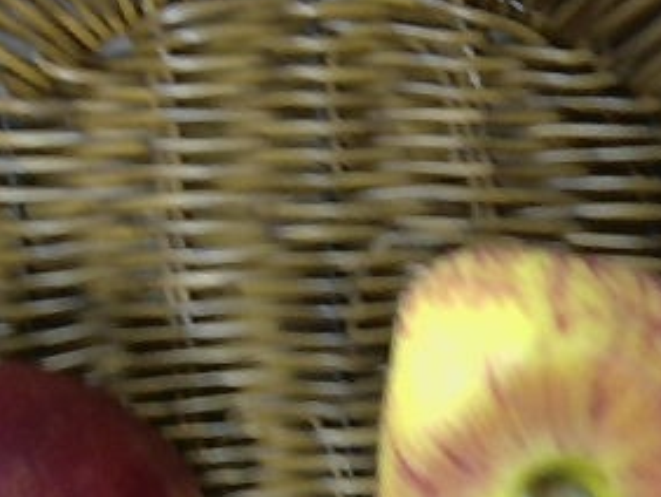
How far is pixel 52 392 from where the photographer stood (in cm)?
21.5

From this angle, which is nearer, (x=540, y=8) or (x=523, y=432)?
(x=523, y=432)

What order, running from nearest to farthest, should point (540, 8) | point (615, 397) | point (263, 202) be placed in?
point (615, 397) < point (540, 8) < point (263, 202)

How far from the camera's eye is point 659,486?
0.568 feet

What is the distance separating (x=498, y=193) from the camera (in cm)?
22.6

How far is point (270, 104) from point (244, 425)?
68 mm

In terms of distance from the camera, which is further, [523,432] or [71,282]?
[71,282]

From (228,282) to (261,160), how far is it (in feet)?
0.087

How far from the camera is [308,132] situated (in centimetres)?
22.9

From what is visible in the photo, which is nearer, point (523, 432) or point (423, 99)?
point (523, 432)

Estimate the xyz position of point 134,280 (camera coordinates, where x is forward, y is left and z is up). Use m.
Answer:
(0.240, 0.040, -0.007)

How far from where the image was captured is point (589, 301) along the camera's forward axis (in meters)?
0.177

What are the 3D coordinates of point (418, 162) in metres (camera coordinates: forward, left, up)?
(0.228, -0.018, 0.018)

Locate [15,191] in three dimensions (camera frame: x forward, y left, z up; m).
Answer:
(0.242, 0.064, 0.011)

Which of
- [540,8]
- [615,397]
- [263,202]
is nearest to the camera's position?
[615,397]

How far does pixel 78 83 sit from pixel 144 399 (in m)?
0.067

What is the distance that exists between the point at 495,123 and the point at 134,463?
9.8 cm

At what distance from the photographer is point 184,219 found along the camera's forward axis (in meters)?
0.237

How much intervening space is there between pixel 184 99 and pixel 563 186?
0.079 meters

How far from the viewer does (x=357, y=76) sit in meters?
0.226

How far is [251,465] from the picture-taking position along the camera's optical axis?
24.1 cm

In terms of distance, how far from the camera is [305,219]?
0.765ft
